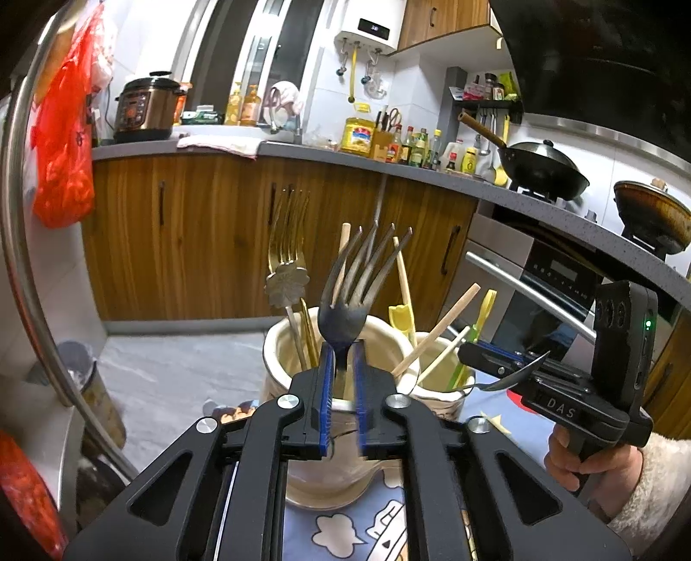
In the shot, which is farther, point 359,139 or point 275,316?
point 359,139

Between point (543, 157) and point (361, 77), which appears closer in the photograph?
point (543, 157)

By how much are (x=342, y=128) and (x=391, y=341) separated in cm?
147.6

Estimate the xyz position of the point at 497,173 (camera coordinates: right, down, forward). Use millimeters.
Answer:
(734, -545, 1057)

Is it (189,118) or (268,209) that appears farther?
(189,118)

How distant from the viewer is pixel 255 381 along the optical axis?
35.25 inches

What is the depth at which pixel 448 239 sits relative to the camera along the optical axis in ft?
2.406

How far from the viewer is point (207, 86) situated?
103.8cm

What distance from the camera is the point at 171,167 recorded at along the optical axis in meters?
0.677

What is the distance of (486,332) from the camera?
61.9cm

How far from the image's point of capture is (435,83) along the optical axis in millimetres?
1156

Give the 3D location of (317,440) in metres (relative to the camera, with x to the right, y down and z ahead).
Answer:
(-0.008, 0.043, 0.064)

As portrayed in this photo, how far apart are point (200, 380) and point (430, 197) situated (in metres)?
1.016

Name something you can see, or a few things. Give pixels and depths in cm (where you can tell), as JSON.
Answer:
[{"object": "gold fork", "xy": [287, 255], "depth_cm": 14.8}, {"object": "dark fork", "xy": [346, 298]}, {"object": "wooden chopsticks", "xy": [404, 276]}]

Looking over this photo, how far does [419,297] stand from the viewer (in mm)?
866

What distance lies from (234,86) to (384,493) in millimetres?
1735

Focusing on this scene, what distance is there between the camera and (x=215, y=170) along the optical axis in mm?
753

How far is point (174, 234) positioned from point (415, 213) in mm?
849
